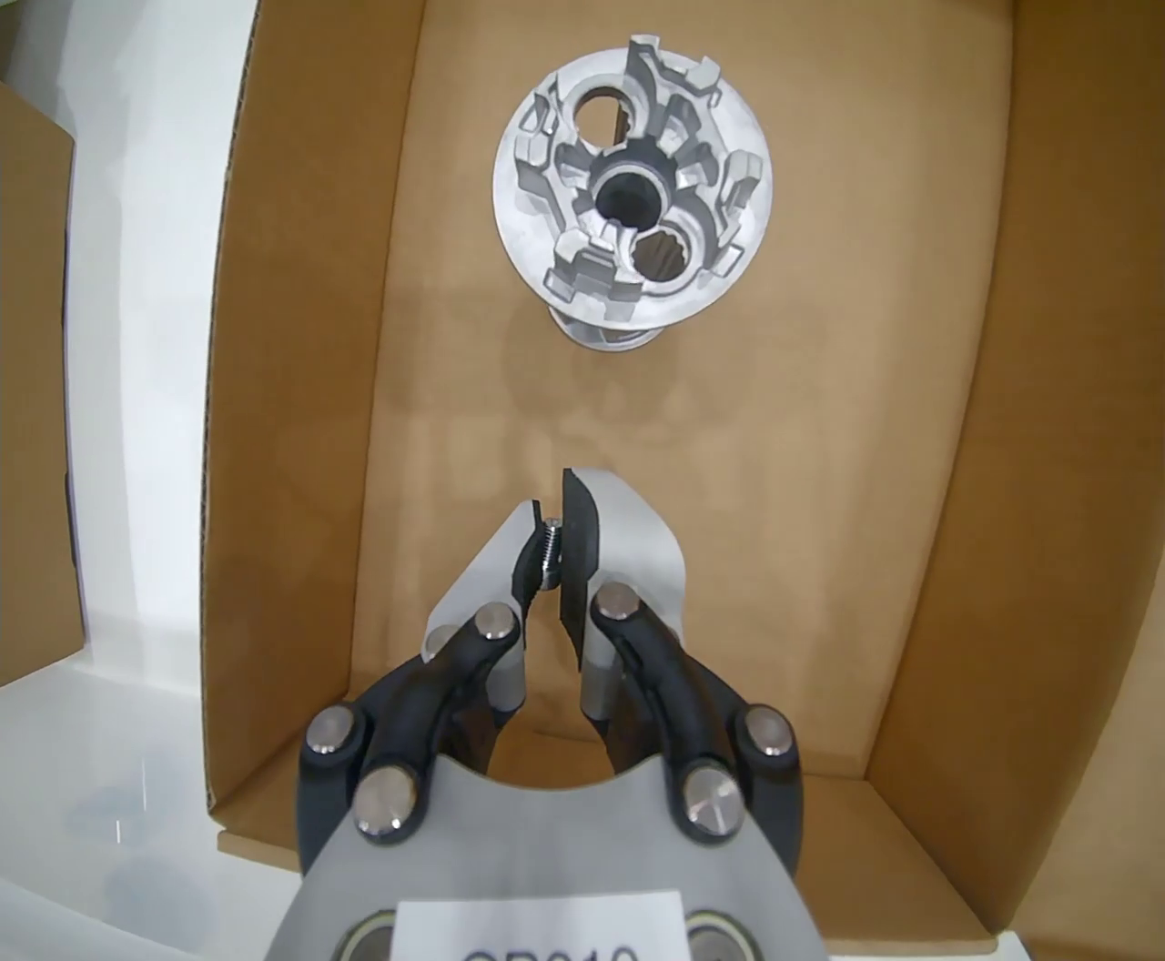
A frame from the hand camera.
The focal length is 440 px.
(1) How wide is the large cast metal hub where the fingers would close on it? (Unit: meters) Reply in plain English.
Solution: Width-wise, the large cast metal hub comes in at 0.060 meters.
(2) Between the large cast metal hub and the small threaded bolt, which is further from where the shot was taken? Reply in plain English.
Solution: In this photo, of the small threaded bolt and the large cast metal hub, the more distant one is the small threaded bolt.
